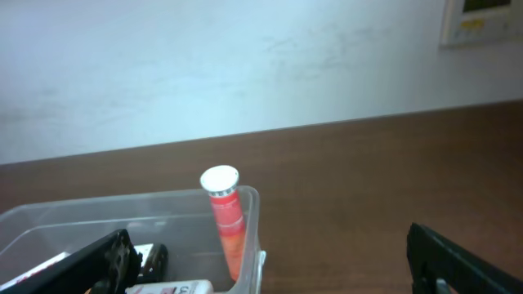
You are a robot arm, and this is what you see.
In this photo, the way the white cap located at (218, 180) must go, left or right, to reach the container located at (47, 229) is left.
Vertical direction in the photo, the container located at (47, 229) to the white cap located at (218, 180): up.
